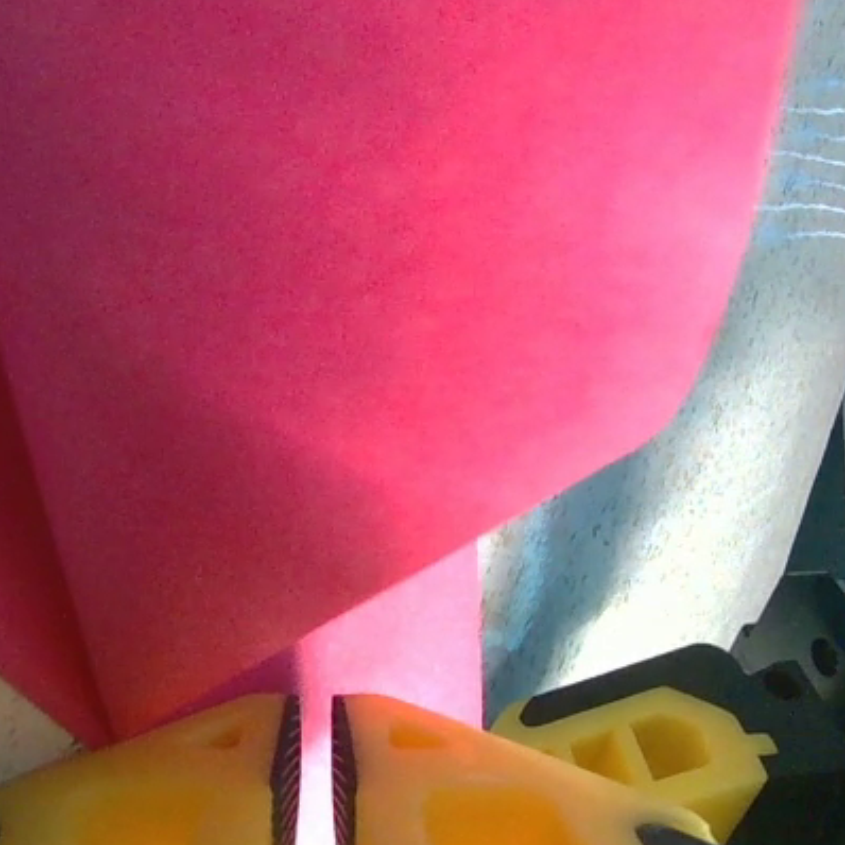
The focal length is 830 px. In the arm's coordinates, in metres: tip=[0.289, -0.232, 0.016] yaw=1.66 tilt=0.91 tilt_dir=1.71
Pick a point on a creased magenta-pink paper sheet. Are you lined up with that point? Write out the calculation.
Creased magenta-pink paper sheet: pixel (160, 281)
Going straight down, the gripper lands at: (302, 726)
Gap right in the picture ≈ -0.013 m
Gap up in the picture ≈ 0.053 m
Picture right, in the arm's axes = (cos(yaw), sin(yaw)) = (cos(1.66), sin(1.66)) = (-0.089, 0.996)
Picture up, in the arm's axes = (-sin(yaw), cos(yaw)) = (-0.996, -0.089)
Move = gap right × picture right + gap up × picture up = -0.013 × (-0.089, 0.996) + 0.053 × (-0.996, -0.089) = (-0.052, -0.018) m
New position = tip + move = (0.289, -0.232) + (-0.052, -0.018) = (0.237, -0.250) m
Distance to move = √((-0.052)² + (-0.018)²) = 0.055 m
Lined up (within 0.02 m)? 0.055 ≥ 0.02, so no
